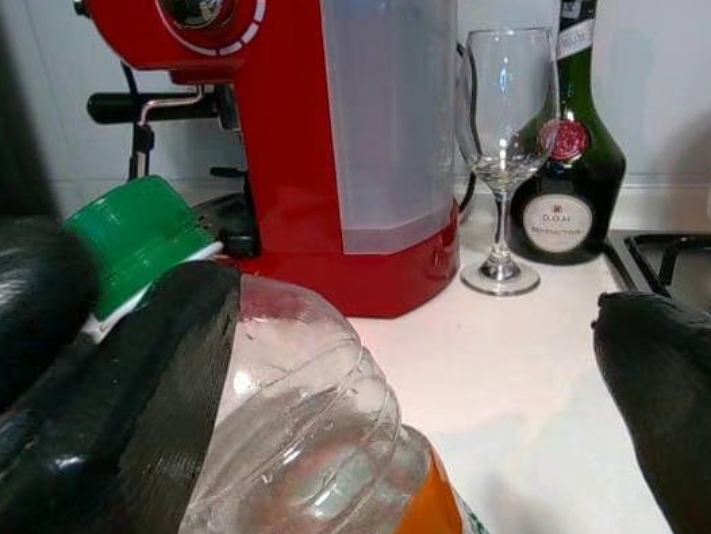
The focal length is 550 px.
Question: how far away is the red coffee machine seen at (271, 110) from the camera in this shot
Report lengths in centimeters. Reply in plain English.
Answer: About 36.7 centimeters from the camera.

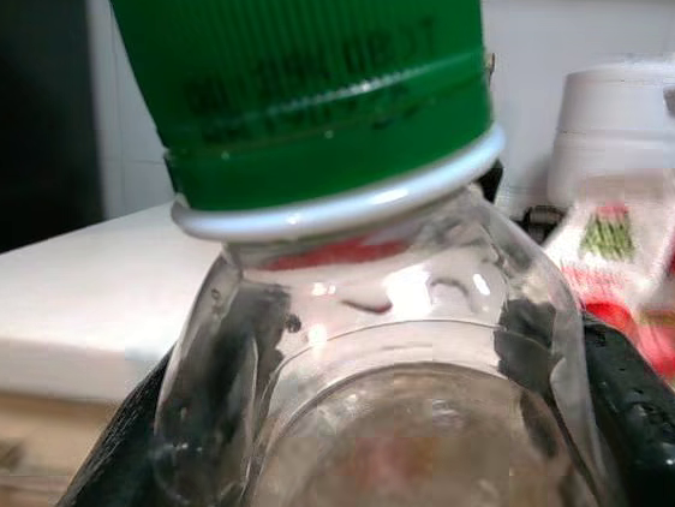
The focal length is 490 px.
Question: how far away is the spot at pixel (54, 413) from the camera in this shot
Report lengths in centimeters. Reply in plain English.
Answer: About 31.5 centimeters from the camera.

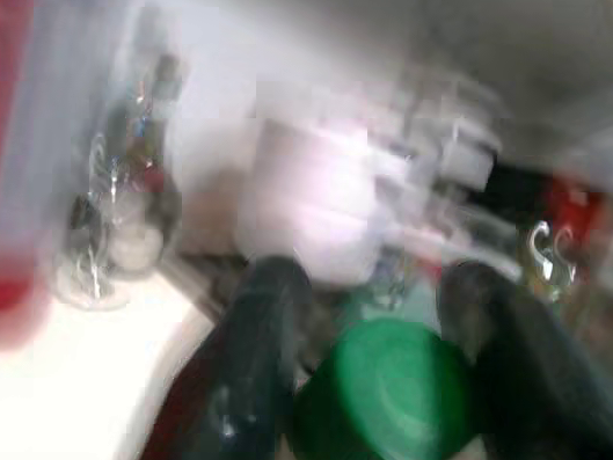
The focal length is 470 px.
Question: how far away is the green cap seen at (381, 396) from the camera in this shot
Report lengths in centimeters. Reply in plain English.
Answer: About 7.1 centimeters from the camera.

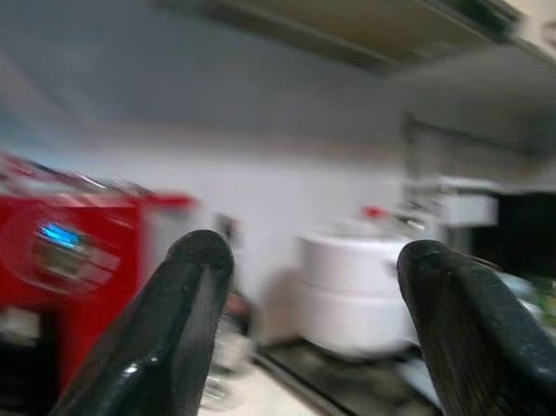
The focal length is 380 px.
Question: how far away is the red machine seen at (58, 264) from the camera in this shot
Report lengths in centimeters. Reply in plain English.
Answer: About 33.7 centimeters from the camera.

